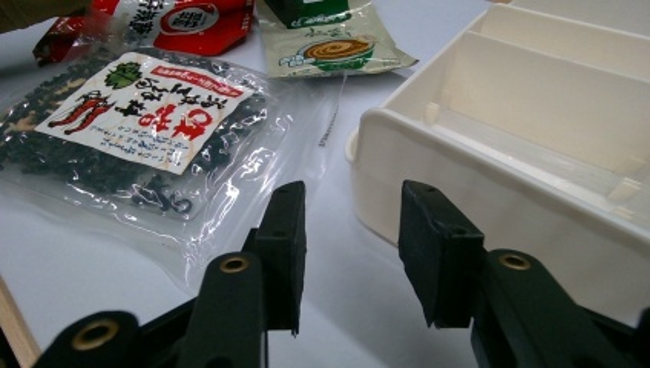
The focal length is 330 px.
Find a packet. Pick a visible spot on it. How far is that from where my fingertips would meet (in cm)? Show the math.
Where the fingertips would meet: pixel (351, 203), depth ≈ 11.2 cm
Packet: pixel (325, 37), depth ≈ 32.5 cm
Forward = object depth - fingertip depth = 32.5 - 11.2 = 21.3 cm
Right of the fingertips ≈ -0.8 cm
Down from the fingertips ≈ -15.0 cm
Total distance = sqrt(forward^2 + right^2 + down^2) = sqrt(21.3^2 + (-0.8)^2 + (-15.0)^2) = 26.1 cm
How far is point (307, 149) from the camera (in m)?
0.242
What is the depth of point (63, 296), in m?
0.177
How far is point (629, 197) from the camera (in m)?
0.190
